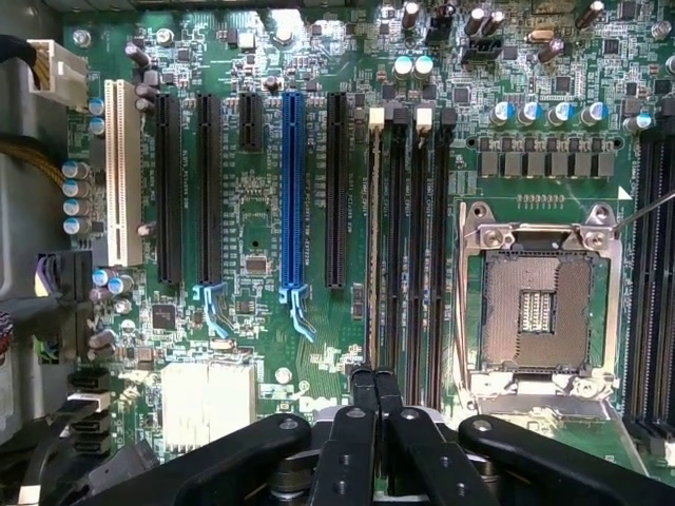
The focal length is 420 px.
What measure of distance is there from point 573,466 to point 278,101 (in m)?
0.18

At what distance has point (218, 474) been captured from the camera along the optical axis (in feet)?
0.27

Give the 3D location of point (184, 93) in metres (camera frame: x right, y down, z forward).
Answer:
(-0.074, -0.080, 0.201)

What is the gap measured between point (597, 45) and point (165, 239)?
0.22 m

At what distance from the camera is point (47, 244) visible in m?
0.20

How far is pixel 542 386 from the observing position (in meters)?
0.20

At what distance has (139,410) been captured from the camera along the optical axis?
8.44 inches

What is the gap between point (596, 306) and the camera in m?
0.20

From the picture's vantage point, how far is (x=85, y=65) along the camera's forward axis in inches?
7.94

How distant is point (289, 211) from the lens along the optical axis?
0.646ft

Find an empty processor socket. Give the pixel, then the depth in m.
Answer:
(536,312), 0.196 m

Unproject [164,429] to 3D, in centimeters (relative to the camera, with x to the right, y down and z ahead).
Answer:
(-8.6, 8.5, 20.4)

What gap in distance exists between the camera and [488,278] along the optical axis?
7.71 inches

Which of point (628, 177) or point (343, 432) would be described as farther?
point (628, 177)

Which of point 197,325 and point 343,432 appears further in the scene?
point 197,325

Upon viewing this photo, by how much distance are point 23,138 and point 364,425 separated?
19.1cm

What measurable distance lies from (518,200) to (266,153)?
122mm

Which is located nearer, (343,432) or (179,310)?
(343,432)
